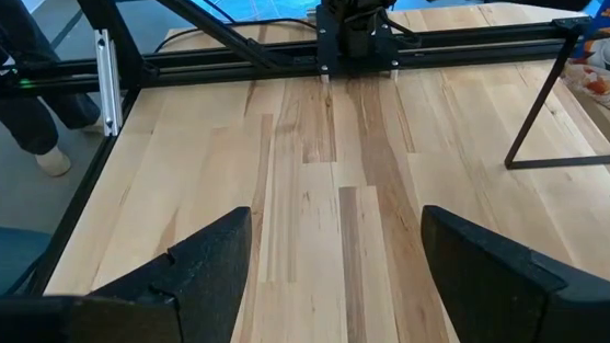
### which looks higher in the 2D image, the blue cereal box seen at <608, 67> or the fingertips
The blue cereal box seen at <608, 67>.

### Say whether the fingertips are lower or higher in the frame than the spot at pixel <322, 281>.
Higher.

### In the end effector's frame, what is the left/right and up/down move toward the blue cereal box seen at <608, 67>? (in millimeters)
Right 229 mm, up 26 mm.

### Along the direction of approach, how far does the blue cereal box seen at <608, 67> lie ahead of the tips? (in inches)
7.5 in.

